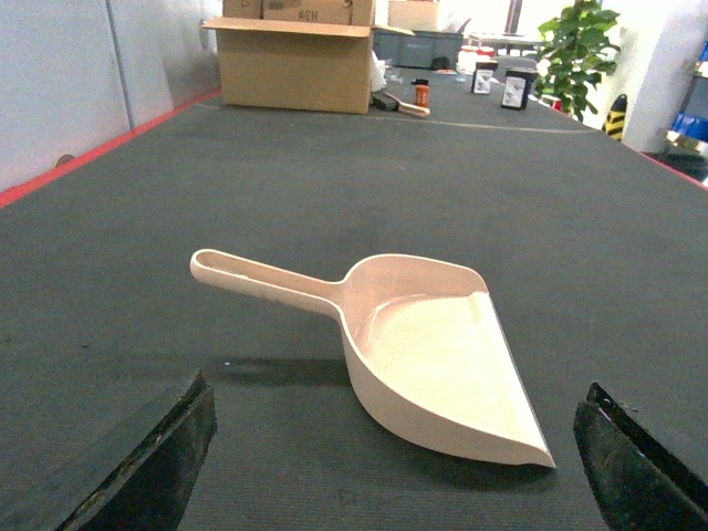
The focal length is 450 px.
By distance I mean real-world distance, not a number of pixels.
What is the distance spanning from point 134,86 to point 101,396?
37.69 inches

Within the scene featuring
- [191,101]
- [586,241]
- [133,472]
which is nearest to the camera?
[133,472]

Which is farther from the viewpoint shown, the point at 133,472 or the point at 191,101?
the point at 191,101

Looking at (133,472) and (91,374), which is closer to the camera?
(133,472)

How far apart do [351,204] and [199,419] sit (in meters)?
0.68

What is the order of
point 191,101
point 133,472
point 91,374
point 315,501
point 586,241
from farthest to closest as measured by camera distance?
point 191,101, point 586,241, point 91,374, point 315,501, point 133,472

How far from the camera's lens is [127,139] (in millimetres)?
1002

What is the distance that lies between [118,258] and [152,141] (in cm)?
55.9

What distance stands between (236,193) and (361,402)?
0.53 meters

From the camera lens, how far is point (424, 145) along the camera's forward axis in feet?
3.63

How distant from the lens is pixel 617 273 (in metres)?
0.60

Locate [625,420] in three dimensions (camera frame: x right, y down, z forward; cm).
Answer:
(5.0, 2.8, 8.5)

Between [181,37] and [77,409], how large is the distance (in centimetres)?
130.0

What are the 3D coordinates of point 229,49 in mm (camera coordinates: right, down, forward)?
(-385, -664, 1296)

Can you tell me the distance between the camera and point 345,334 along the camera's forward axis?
33.5cm

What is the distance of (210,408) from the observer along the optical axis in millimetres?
101

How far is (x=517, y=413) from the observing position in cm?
35.8

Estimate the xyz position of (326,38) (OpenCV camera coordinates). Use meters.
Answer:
(-0.100, -0.682, 1.270)

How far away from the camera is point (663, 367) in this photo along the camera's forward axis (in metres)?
0.43

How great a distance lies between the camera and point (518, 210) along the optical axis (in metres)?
0.78

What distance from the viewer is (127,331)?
43.2cm

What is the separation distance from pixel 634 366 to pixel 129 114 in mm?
1139

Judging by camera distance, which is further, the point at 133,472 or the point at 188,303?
the point at 188,303
